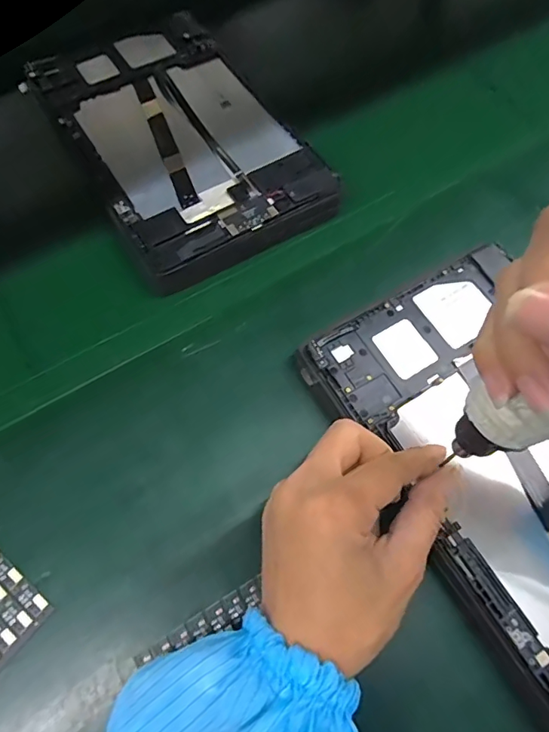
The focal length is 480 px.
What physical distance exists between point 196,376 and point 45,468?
0.336 feet

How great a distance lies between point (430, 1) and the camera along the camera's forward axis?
3.349 feet

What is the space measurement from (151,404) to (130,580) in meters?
0.10

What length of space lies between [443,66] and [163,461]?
1.20m

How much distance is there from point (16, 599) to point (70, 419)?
0.327ft

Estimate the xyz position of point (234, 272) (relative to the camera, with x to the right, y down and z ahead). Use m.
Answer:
(-0.027, -0.064, 0.330)

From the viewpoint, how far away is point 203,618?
25.2 centimetres

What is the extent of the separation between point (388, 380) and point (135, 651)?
0.20 m

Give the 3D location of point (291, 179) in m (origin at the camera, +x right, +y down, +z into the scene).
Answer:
(0.012, -0.134, 0.349)

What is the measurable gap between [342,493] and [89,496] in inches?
6.11

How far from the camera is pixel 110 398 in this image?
301 millimetres

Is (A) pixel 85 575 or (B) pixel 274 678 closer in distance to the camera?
(B) pixel 274 678

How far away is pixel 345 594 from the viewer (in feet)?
0.65

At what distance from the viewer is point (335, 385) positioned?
280mm

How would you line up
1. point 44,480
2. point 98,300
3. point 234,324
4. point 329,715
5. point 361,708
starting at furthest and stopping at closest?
point 98,300 → point 234,324 → point 44,480 → point 361,708 → point 329,715

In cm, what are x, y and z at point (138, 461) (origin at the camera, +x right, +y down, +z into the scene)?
(-8.1, 5.7, 28.7)

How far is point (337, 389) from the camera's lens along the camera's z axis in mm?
279

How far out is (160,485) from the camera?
0.28 m

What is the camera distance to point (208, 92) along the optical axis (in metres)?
0.39

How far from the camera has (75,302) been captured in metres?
0.35

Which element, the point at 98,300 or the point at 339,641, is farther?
the point at 98,300

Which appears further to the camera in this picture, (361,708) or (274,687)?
(361,708)

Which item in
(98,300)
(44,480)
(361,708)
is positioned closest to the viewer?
(361,708)
